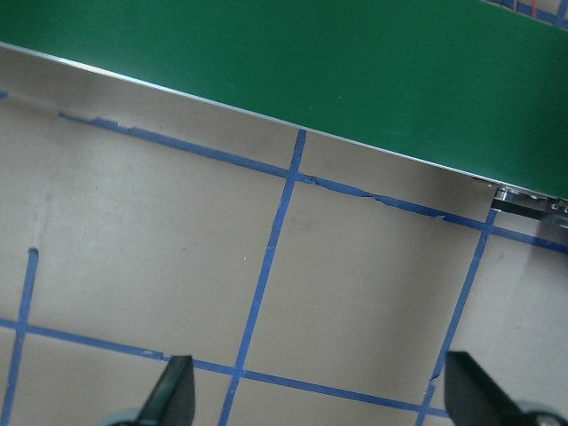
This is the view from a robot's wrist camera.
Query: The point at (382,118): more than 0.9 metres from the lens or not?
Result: no
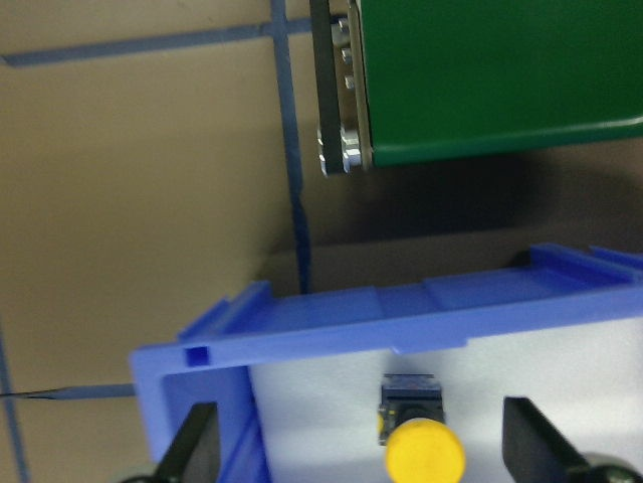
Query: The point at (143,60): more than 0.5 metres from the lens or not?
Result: no
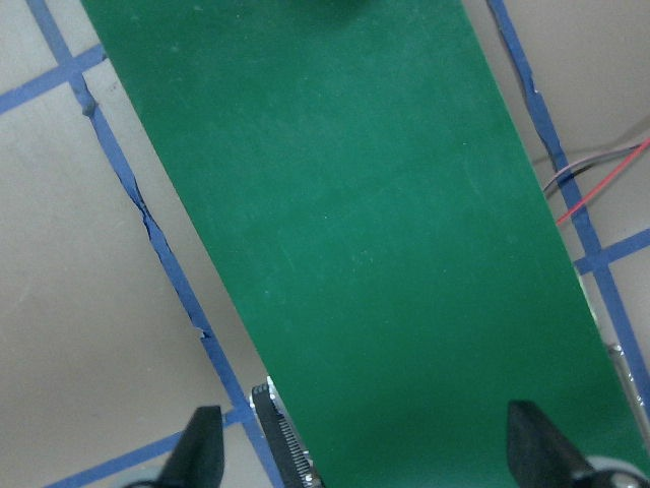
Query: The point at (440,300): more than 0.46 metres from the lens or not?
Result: no
